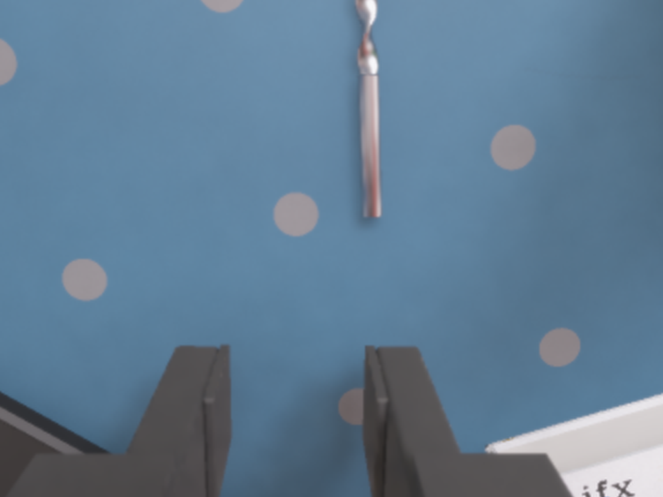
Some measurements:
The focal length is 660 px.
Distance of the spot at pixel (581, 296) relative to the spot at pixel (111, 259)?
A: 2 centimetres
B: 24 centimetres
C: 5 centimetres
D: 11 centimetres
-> D
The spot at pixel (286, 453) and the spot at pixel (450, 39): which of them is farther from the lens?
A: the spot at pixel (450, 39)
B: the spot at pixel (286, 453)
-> B
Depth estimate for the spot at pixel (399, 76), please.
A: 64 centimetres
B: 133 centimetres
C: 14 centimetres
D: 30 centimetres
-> C
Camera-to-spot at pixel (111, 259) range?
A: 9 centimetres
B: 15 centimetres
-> B
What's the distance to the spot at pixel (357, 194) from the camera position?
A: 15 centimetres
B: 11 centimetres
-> A
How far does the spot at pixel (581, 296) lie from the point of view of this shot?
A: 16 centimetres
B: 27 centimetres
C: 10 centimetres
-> A
